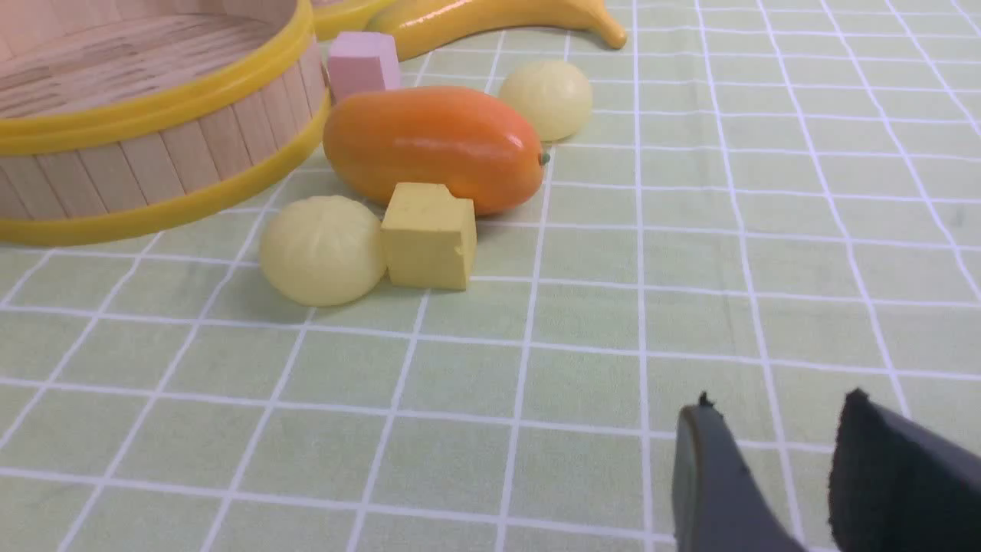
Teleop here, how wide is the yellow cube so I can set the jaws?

4 centimetres

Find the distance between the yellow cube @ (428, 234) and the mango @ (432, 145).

5 centimetres

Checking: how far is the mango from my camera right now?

31 centimetres

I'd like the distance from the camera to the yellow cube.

29 centimetres

